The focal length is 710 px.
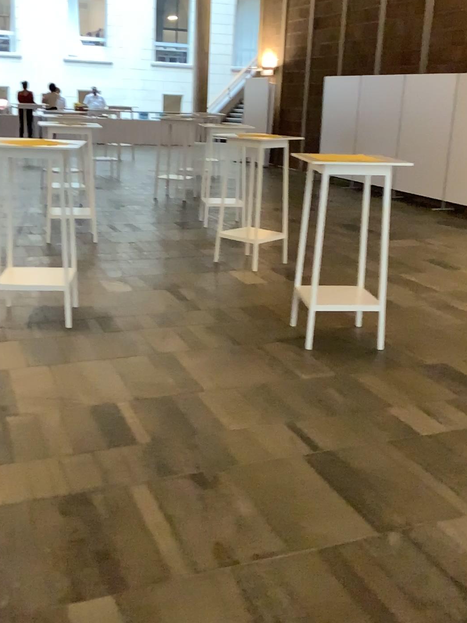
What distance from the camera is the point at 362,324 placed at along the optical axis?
16.1 feet

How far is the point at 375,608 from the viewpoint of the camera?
227 cm

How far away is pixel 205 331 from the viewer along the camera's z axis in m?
4.67

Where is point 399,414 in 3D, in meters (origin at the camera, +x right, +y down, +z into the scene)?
(0.83, 0.52, 3.64)

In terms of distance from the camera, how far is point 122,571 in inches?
93.6

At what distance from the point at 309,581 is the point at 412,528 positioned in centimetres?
53

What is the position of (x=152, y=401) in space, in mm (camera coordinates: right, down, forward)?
(-411, 454, 3620)

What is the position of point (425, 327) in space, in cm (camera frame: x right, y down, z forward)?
(132, 11, 494)

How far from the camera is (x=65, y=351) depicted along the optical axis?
4.23 meters

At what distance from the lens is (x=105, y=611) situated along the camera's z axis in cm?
220

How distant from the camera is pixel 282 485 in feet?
9.60

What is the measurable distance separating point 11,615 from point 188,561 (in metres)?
0.58

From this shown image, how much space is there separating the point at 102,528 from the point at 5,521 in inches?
13.8

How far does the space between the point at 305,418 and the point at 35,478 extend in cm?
132

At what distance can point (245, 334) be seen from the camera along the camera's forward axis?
4648 millimetres

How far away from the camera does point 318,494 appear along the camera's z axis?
2870mm
